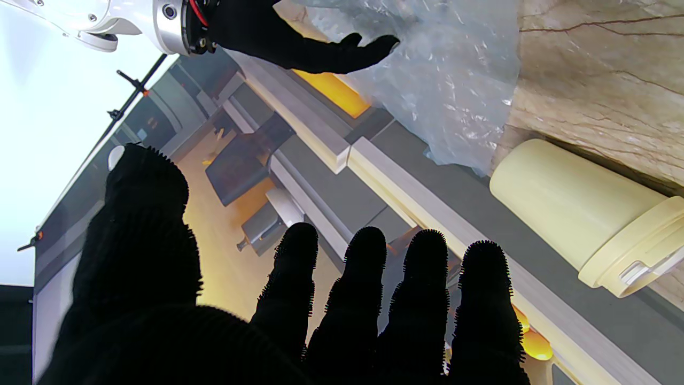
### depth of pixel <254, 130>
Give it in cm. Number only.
78.7

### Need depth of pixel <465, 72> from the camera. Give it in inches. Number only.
12.1

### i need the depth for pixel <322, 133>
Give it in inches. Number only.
26.9

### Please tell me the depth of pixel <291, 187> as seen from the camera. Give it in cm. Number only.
65.2

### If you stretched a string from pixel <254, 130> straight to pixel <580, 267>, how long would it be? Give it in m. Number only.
0.734

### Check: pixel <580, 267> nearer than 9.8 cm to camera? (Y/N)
N

